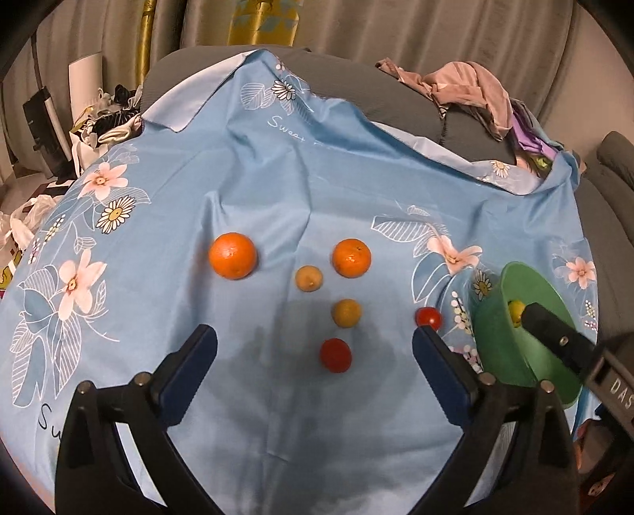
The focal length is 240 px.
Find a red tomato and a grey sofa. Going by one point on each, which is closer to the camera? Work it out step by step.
Red tomato: at (336, 355), depth ≈ 18.5 cm
Grey sofa: at (396, 103), depth ≈ 45.8 cm
Compare the depths: 18.5 < 45.8
Closer to the camera: red tomato
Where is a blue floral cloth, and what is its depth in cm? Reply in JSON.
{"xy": [277, 190], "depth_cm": 29.1}
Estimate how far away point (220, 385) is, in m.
0.164
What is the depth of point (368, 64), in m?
0.698
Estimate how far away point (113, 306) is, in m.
0.172
